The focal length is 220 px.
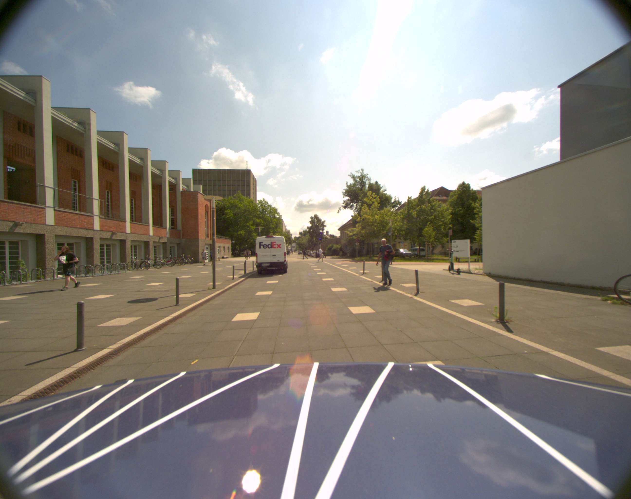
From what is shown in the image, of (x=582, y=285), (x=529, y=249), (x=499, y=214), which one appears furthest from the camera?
(x=499, y=214)

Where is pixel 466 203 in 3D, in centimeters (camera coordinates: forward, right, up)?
(4308, 2903, 940)

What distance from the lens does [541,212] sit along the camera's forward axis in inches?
341

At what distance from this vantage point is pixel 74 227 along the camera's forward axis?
46.6 ft

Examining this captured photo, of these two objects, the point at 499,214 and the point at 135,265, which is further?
the point at 135,265

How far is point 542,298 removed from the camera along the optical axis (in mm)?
6575

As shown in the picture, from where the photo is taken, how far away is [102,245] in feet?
56.5

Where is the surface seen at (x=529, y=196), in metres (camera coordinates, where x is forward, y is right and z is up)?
(9.04, 8.70, 2.28)

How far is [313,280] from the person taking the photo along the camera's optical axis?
1213cm

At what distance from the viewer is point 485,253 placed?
36.8 feet

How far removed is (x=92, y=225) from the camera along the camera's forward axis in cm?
1546

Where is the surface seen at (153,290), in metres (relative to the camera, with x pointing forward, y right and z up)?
(9.67, -7.15, -1.68)

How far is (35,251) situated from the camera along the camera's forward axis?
12.5m

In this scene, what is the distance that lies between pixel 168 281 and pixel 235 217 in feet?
167

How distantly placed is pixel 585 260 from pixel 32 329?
15.5m

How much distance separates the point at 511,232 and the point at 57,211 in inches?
959

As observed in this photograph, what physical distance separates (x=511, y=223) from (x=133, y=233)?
2635 centimetres

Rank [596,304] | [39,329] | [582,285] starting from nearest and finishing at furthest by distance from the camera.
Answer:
[39,329] → [596,304] → [582,285]

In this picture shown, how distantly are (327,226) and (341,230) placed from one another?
1866cm

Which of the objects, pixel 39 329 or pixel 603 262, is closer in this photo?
pixel 39 329

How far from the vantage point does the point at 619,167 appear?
21.5 feet

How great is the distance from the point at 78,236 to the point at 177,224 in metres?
13.2

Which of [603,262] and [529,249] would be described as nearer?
[603,262]
